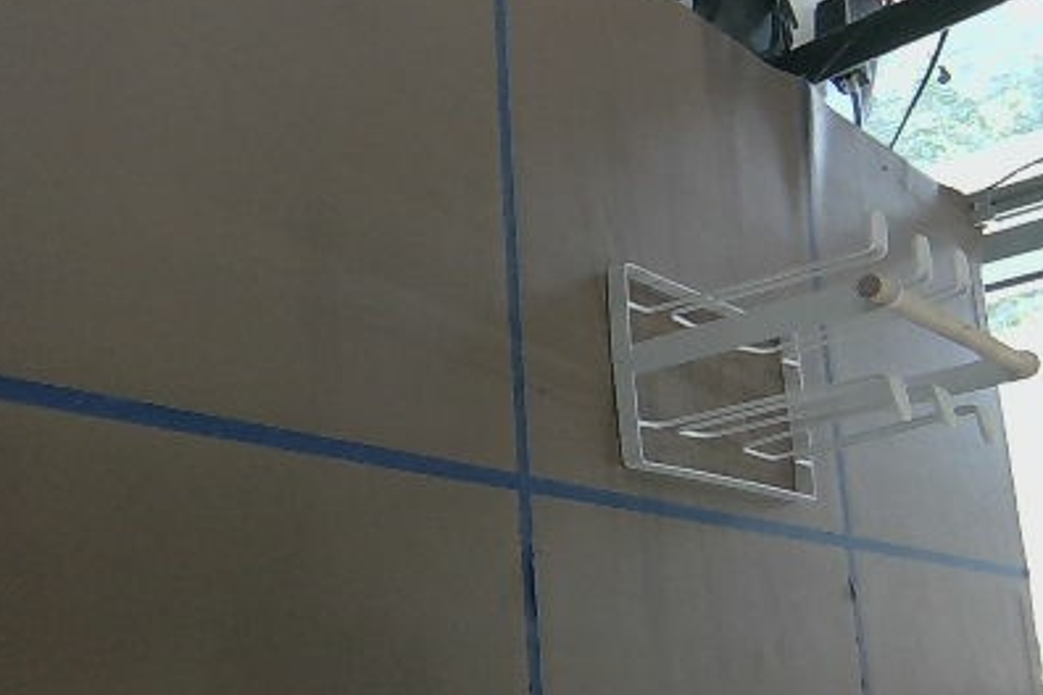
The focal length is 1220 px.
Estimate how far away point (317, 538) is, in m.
0.569
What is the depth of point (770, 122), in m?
1.010
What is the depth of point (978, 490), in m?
1.180
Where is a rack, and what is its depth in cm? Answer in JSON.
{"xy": [717, 406], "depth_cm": 85.6}
